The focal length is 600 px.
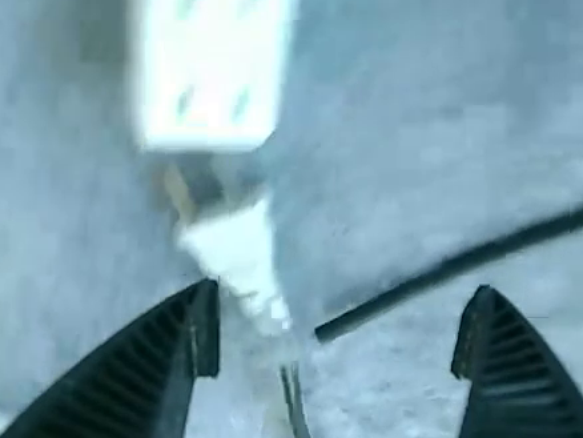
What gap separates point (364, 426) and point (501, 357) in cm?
10.4

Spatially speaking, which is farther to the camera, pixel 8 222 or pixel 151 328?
pixel 8 222

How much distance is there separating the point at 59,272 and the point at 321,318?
0.074m

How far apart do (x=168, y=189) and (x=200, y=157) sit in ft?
0.041

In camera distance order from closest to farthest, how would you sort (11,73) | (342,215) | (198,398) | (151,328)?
1. (151,328)
2. (11,73)
3. (342,215)
4. (198,398)

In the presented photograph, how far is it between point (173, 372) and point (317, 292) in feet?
0.239

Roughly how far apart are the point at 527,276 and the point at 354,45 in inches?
3.21

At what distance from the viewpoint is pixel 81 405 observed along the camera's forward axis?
9.1 cm

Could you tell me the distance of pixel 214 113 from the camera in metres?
0.146

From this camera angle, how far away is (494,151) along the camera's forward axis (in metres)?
0.154

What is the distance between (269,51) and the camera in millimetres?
140

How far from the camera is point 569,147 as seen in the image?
0.154 metres

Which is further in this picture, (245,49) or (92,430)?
(245,49)

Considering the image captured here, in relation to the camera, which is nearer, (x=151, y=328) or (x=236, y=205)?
(x=151, y=328)

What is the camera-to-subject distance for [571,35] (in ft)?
0.467

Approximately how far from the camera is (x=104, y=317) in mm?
171

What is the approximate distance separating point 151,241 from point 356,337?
0.215 ft

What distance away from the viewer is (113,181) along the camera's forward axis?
153 mm

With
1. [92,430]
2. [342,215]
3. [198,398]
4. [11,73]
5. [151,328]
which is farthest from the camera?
[198,398]

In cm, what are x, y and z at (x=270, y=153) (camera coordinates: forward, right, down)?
(15.1, -0.5, -1.7)

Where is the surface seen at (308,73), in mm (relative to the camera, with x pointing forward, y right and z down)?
(143, 4, -35)

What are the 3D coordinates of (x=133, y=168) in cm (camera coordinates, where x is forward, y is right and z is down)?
(15.1, -4.0, -1.3)

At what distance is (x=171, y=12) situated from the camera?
135 mm
